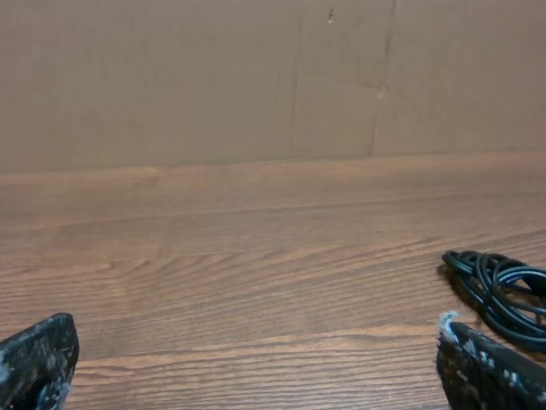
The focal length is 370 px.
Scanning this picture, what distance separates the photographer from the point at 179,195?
20.16 inches

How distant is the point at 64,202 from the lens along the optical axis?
0.487 metres

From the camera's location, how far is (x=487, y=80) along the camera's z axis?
2.100 feet

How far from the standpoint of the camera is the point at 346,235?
17.29 inches

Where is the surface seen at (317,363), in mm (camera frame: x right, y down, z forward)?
(34, 122, 284)

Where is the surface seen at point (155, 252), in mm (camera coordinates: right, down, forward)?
(-128, 51, 399)

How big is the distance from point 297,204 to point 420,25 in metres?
0.349

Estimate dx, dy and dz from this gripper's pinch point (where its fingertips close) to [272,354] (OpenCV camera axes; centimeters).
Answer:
(0.3, 8.4, 19.5)

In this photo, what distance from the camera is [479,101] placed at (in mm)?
656

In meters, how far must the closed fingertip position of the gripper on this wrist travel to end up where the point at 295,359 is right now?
0.212

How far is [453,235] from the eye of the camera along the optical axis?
0.447m

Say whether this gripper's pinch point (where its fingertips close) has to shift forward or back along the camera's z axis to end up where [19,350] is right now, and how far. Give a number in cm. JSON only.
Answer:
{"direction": "back", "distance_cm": 2.4}

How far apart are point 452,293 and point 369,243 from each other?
3.99 inches

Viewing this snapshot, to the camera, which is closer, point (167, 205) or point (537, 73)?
point (167, 205)

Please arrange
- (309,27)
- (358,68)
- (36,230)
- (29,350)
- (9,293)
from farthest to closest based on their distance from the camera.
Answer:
(358,68)
(309,27)
(36,230)
(9,293)
(29,350)

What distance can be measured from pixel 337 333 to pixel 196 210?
0.816 ft

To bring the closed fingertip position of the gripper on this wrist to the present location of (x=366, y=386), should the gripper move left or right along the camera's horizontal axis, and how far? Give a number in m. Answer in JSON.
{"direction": "right", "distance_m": 0.072}

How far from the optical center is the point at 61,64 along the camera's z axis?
0.513 meters

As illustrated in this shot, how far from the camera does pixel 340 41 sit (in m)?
0.568

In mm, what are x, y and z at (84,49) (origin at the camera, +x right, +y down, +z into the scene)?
(-265, -218, 510)

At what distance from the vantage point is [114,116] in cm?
55.7

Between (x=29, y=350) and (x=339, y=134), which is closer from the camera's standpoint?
(x=29, y=350)

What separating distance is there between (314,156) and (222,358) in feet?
1.411

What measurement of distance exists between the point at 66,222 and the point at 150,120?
20.7 centimetres

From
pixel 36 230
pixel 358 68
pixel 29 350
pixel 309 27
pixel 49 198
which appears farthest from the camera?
pixel 358 68

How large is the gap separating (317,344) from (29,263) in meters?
0.303

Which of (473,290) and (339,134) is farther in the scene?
(339,134)
